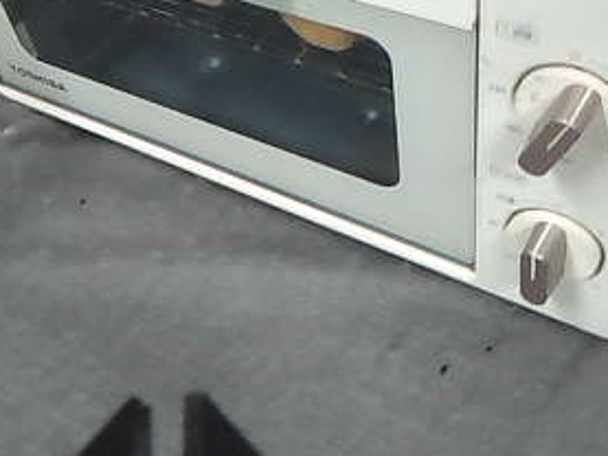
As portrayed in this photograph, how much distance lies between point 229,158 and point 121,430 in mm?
382

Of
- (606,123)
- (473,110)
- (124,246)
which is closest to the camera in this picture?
(606,123)

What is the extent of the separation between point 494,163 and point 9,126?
31.9cm

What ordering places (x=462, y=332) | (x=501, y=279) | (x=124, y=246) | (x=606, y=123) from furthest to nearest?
(x=124, y=246) → (x=462, y=332) → (x=501, y=279) → (x=606, y=123)

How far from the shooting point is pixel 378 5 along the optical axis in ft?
1.132

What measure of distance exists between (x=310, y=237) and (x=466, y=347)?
0.095 meters

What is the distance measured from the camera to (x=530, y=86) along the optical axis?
33.6 centimetres

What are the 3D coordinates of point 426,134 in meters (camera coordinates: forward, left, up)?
(0.391, -0.047, 0.036)

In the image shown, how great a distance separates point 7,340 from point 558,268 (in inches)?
10.36

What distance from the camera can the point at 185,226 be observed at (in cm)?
51.7

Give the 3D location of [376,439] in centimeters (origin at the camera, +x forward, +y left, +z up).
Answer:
(43.6, -3.0, -9.1)

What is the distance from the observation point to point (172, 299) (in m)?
0.491

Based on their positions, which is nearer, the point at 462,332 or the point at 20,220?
the point at 462,332

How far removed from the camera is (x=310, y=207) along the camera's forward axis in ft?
1.583

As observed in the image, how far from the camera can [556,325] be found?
1.513 ft

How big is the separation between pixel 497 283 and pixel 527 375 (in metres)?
0.045

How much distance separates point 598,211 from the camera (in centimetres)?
36.8

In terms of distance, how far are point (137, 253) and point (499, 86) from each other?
0.762 feet

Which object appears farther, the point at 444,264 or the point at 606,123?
the point at 444,264

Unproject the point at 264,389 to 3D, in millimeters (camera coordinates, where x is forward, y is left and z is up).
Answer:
(455, 18, -74)

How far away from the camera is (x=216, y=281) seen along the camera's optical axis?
493 millimetres

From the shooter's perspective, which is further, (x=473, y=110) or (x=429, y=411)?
(x=429, y=411)

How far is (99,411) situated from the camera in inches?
17.96
